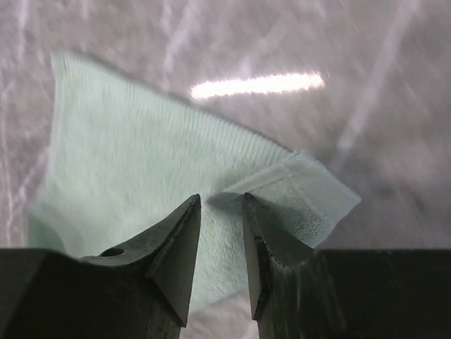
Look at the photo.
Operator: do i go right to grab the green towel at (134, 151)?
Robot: no
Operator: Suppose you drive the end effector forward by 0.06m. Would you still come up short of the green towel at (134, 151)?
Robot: no
